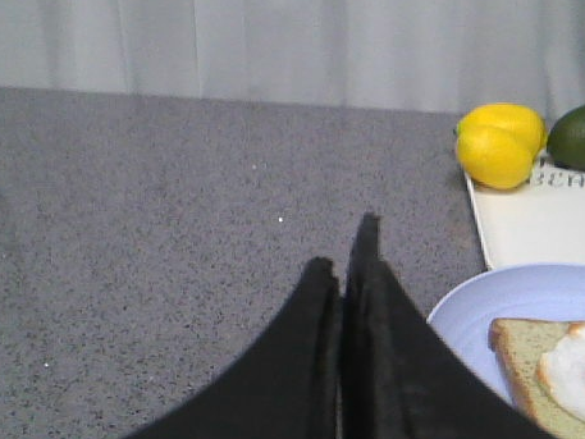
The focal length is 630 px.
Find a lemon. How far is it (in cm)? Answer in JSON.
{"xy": [494, 158], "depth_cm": 57.1}
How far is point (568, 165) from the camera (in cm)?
64.4
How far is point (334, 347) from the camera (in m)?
0.100
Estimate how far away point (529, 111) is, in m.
0.632
